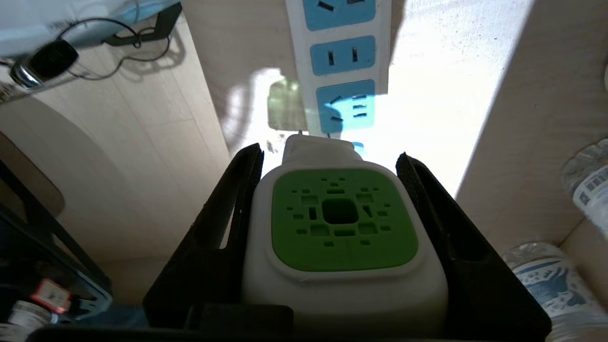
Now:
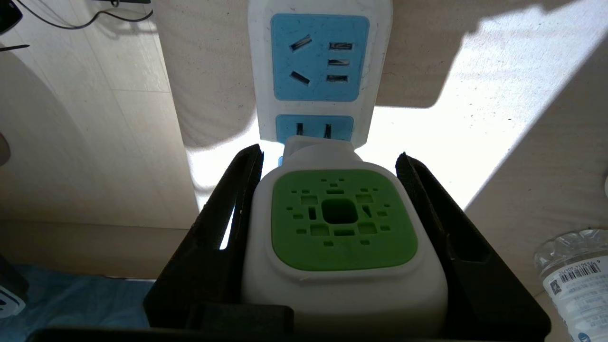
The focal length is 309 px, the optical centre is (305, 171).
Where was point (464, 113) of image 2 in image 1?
[453, 41]
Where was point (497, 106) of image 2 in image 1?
[481, 27]
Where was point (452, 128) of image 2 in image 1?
[446, 58]
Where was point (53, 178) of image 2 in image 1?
[103, 219]
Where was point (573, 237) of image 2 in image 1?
[593, 150]
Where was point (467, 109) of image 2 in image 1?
[455, 36]
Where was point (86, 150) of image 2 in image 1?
[127, 188]
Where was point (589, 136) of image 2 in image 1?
[575, 39]
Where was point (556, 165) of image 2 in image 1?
[553, 74]
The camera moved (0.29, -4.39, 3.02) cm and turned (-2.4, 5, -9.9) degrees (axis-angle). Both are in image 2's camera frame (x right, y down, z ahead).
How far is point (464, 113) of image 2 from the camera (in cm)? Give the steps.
Match in image 1: (453, 41)
Lens distortion: small
Corrected for the turn = (453, 41) rotated by (2.4, -5, 9.9) degrees = (444, 56)
Parallax in y = 56 − 113 = -57 px
Pixels from centre = 56 − 171 = -115 px
Depth = (focal length × move down − pixels from centre × move ahead) ÷ parallax = (309 × (-4.39) − (-115) × 3.02) ÷ (-57) = (-1356.51 − (-347.3)) ÷ (-57) = -1009.21 ÷ (-57) = 17.7 cm
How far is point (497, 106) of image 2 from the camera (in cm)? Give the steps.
Match in image 1: (481, 27)
Lens distortion: small
Corrected for the turn = (481, 27) rotated by (2.4, -5, 9.9) degrees = (472, 48)
Parallax in y = 48 − 106 = -58 px
Pixels from centre = 48 − 171 = -123 px
Depth = (focal length × move down − pixels from centre × move ahead) ÷ parallax = (309 × (-4.39) − (-123) × 3.02) ÷ (-58) = (-1356.51 − (-371.46)) ÷ (-58) = -985.05 ÷ (-58) = 17.0 cm
